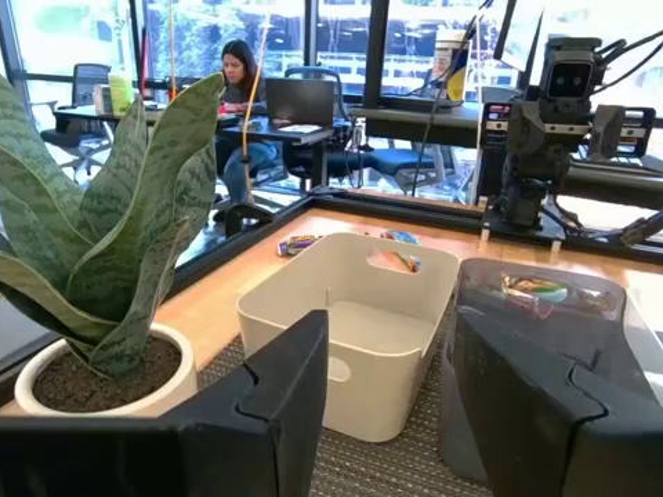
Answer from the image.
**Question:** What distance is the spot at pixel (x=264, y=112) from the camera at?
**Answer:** roughly 234.2 centimetres

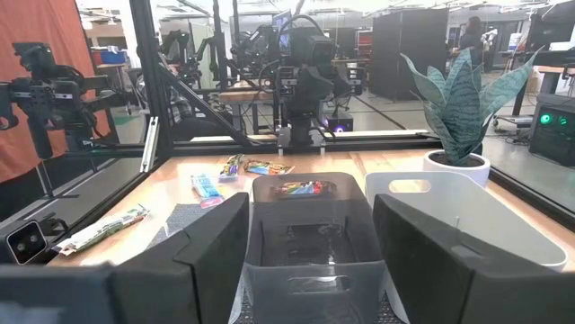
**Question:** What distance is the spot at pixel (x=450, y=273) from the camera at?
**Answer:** roughly 6.6 centimetres

